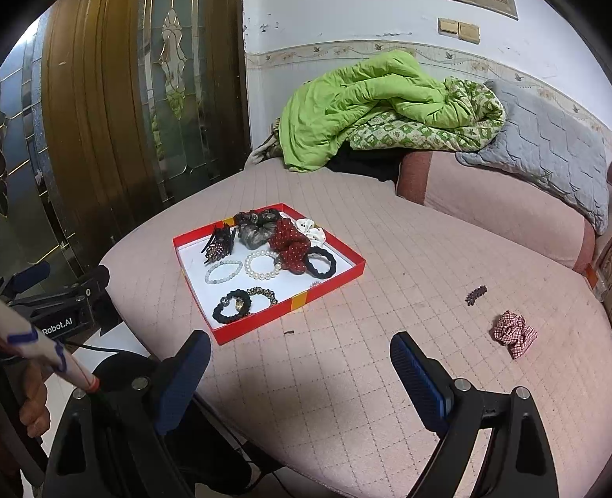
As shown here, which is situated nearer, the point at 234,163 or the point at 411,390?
the point at 411,390

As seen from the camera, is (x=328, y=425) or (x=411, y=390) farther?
(x=328, y=425)

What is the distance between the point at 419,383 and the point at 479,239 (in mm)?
612

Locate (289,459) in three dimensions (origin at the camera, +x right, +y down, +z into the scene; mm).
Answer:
(-15, 212, 175)

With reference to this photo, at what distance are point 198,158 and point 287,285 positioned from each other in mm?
960

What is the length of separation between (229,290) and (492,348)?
1.395ft

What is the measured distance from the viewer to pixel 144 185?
82.1 cm

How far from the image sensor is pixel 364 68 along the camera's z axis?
687 mm

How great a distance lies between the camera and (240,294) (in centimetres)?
33.0

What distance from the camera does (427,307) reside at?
0.34 meters

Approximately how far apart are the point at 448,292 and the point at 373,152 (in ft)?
1.83

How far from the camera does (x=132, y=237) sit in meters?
0.52

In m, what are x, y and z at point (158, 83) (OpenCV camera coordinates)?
(-0.604, -0.706, 0.683)

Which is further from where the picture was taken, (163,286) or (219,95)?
(219,95)

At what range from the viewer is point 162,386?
0.205ft

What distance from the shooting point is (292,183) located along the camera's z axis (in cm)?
73.4

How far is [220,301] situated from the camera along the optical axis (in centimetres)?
33.6

